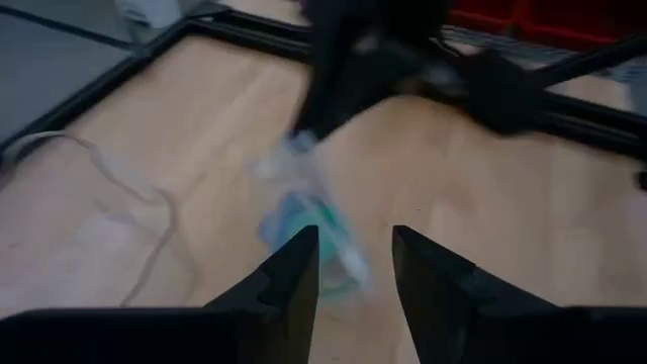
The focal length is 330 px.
How far is the surface at x=9, y=193 from me, looking through this camera? A rough figure will do. Spell it out. Thirty-six centimetres.
What's the depth to the surface at x=206, y=23? A rough figure will do. Spell it out. Fifty-seven centimetres.
Compared with the surface at x=300, y=327, is the surface at x=380, y=268 closer to the camera? No.
